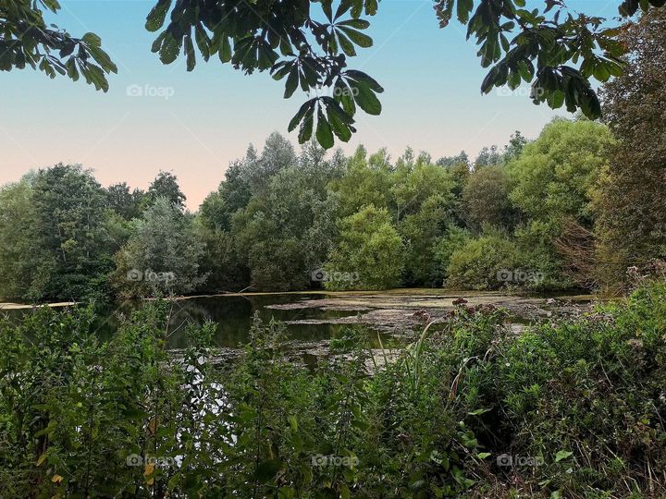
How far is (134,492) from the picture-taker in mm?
1629

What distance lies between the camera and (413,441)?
209 centimetres

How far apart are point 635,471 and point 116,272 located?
2596cm

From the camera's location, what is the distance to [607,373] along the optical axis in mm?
3226

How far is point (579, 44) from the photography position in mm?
1815

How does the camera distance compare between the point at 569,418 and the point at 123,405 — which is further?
the point at 569,418

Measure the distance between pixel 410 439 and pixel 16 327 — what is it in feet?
5.70

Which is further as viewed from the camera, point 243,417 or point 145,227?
point 145,227

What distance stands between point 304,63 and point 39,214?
29.9 m

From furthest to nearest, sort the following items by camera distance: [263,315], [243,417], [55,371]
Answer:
[263,315], [55,371], [243,417]

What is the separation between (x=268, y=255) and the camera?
29581mm

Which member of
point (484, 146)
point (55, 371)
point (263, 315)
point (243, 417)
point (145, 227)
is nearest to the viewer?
point (243, 417)

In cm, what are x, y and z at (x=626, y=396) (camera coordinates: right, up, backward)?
(156, -78, -293)

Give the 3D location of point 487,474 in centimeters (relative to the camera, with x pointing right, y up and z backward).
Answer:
(77, -112, -273)

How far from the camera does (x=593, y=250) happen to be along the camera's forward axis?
17.7 metres

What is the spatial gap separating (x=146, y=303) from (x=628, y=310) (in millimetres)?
3438

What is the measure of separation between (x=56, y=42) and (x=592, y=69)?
1874mm

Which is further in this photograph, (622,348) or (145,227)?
(145,227)

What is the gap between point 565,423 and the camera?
2.70 metres

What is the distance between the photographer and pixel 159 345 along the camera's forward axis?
6.46 ft

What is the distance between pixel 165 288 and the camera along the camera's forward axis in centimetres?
243

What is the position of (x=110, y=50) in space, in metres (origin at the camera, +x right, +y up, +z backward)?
(-0.89, 0.80, -2.14)

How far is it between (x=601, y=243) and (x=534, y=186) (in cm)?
1289
